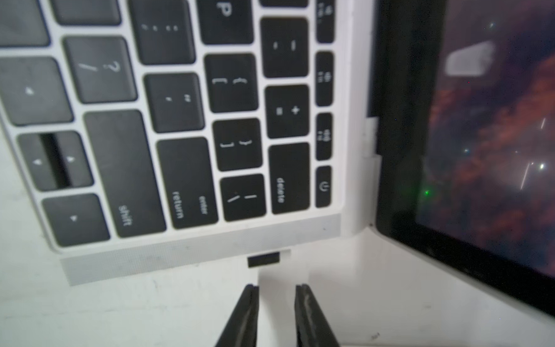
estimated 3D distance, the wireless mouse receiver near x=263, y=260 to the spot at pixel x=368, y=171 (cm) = 5.6
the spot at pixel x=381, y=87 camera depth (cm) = 8.0
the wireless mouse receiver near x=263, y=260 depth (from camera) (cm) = 9.1
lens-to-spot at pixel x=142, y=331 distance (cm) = 9.4
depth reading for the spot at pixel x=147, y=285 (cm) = 8.9
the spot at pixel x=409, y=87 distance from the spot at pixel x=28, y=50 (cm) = 11.4
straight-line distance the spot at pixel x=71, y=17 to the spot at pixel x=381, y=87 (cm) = 9.8
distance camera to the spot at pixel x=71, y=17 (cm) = 5.6
